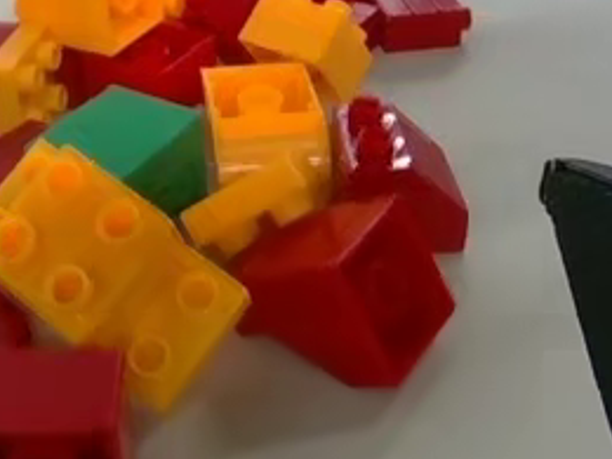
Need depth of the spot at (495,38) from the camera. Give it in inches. 13.6 in
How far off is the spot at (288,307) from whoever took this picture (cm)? 20.8 cm
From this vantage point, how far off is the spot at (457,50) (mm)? 338 mm
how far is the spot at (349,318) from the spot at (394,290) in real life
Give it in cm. 1.3 cm
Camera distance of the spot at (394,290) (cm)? 20.7 cm
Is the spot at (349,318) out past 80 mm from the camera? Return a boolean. True
